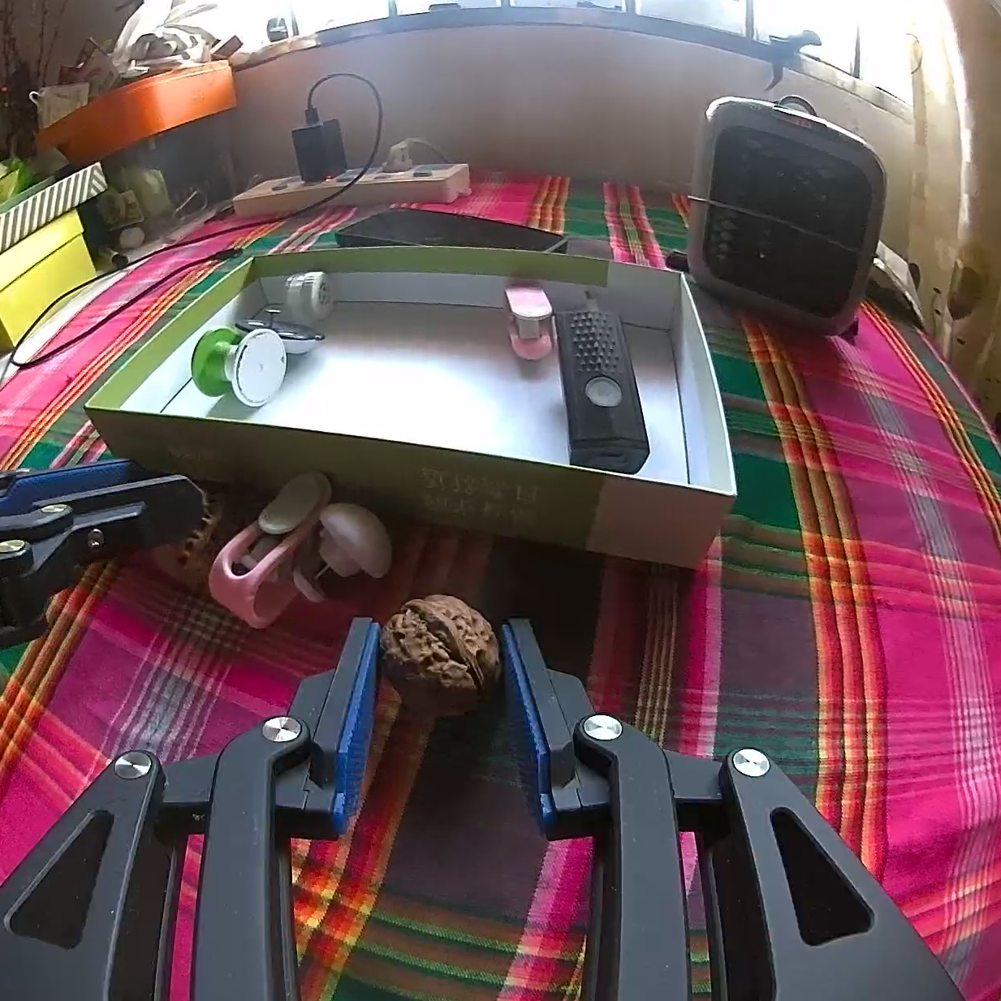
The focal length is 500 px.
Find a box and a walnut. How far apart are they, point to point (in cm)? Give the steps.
Box: pixel (418, 408), depth ~ 20.3 cm
Walnut: pixel (440, 650), depth ~ 10.9 cm
Offset in the image plane ~ 7.3 cm
Depth offset = 20.3 - 10.9 = 9.4 cm
Distance = sqrt(offset in the image plane**2 + depth offset**2) = sqrt(7.3**2 + 9.4**2) = 11.9 cm
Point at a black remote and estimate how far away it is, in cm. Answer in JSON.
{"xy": [602, 404], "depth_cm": 16.0}
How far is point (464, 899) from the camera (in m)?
0.09
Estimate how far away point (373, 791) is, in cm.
11.3
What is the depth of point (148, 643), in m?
0.14
